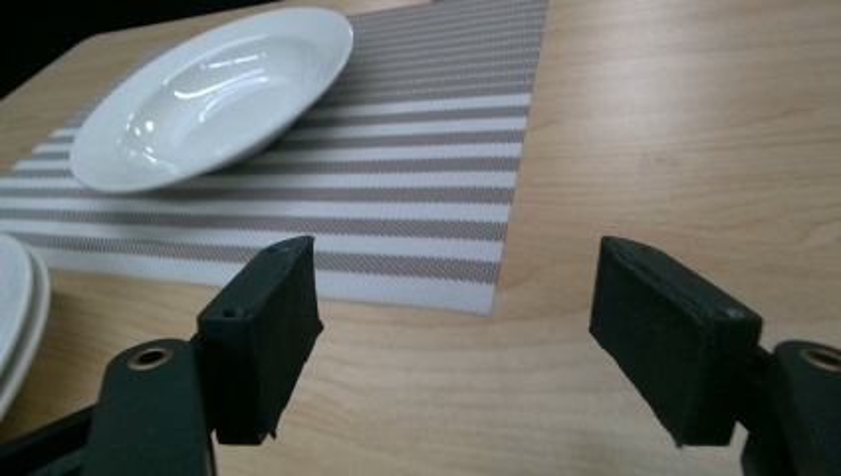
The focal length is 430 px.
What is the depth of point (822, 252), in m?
0.155
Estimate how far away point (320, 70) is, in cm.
29.3
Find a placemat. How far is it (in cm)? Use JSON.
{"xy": [383, 177], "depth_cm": 24.6}
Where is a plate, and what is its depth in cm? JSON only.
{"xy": [209, 104], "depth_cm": 35.0}
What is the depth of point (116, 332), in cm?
22.5
